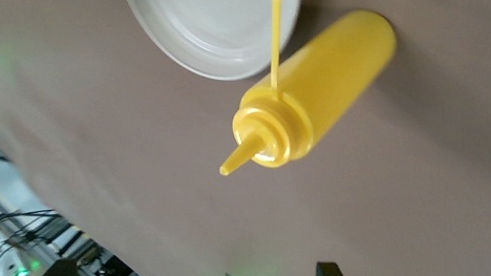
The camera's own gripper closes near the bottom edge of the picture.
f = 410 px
Projected onto the approach axis, the distance from the fingertips to the yellow squeeze bottle comes to 5 cm.
To line the gripper up with the yellow squeeze bottle, it should move 4 cm right and 6 cm up.
